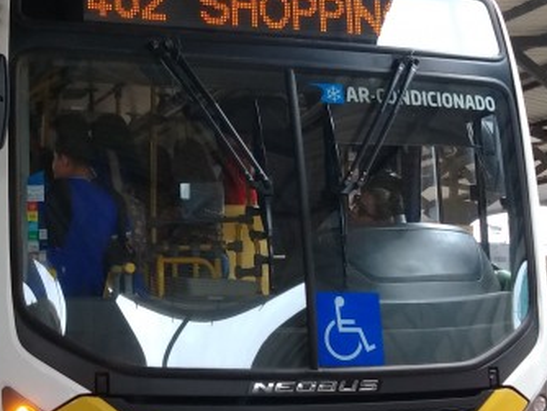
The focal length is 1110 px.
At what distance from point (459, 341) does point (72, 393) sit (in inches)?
63.8

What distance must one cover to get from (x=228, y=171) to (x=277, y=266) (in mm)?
433

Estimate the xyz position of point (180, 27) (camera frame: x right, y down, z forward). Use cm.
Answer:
(-38, -74, 464)

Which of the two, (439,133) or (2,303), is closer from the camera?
(2,303)

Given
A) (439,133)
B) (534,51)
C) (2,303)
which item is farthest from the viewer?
(534,51)

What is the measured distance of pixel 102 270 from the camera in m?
4.28

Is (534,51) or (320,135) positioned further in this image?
(534,51)

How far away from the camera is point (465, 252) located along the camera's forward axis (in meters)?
4.85

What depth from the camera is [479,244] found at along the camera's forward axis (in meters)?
4.89

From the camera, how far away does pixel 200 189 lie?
4484 mm

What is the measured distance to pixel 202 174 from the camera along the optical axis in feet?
14.7

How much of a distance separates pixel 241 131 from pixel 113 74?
56cm

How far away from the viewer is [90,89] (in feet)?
14.6

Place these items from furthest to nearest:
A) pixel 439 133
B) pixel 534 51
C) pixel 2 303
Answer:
pixel 534 51
pixel 439 133
pixel 2 303

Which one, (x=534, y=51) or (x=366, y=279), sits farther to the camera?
(x=534, y=51)

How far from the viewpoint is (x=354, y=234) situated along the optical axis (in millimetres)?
4561

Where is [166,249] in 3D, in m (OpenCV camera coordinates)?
(-0.42, 0.17, 4.39)

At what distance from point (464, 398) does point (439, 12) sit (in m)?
1.74

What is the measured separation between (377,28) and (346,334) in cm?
140

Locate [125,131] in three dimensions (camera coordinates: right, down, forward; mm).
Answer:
(-596, -296, 4478)

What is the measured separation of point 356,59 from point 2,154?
1.56 metres

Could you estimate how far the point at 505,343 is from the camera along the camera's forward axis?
4693 mm

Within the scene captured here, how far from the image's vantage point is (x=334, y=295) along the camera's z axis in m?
4.43
